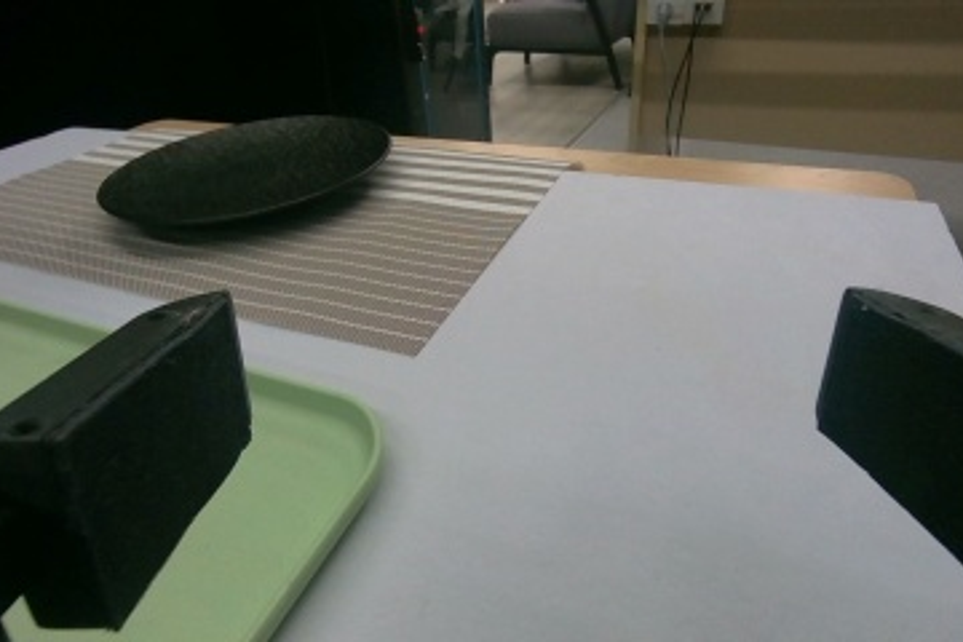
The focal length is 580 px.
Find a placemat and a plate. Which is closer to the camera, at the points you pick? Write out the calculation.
Placemat: pixel (327, 268), depth ~ 33.8 cm
Plate: pixel (247, 167), depth ~ 46.2 cm
Comparison: 33.8 < 46.2
Closer: placemat
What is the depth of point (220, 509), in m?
0.20
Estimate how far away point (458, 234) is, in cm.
36.3
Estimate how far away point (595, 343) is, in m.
0.27
